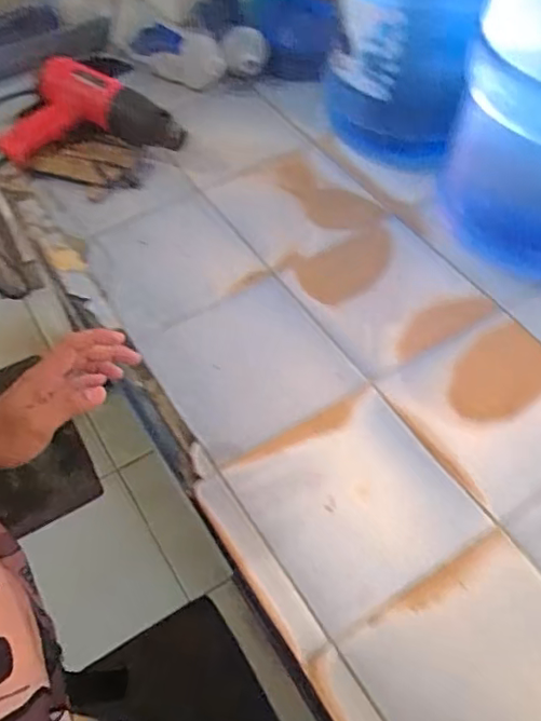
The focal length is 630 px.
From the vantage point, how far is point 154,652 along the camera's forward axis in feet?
4.594

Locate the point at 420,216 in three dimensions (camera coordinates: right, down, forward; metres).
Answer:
(0.205, -0.196, 0.864)

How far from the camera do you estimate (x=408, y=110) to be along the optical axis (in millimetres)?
853

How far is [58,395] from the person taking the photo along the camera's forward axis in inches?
20.89

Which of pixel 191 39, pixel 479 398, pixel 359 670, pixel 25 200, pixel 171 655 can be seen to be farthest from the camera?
pixel 171 655

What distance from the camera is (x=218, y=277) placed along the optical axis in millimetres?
809

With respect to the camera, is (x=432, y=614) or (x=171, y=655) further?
(x=171, y=655)

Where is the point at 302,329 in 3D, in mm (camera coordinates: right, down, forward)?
(39, -37, 758)

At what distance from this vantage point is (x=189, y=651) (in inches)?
54.89

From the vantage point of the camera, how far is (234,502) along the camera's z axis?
2.071 feet

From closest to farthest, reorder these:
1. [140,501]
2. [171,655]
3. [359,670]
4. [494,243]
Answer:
[359,670], [494,243], [171,655], [140,501]

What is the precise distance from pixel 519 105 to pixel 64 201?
0.597 m

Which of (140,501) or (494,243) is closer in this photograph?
(494,243)

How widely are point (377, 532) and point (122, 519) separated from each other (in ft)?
3.543

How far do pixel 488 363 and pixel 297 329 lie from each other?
22.3 centimetres

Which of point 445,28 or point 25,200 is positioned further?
point 25,200

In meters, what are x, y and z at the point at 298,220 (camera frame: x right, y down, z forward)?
(0.038, -0.191, 0.868)

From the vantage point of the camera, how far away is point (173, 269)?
0.818 m

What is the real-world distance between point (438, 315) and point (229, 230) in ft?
1.009

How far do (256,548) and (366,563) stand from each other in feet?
0.347

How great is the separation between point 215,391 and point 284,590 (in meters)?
0.238

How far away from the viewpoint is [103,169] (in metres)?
0.911

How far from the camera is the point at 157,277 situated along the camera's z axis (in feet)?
2.655
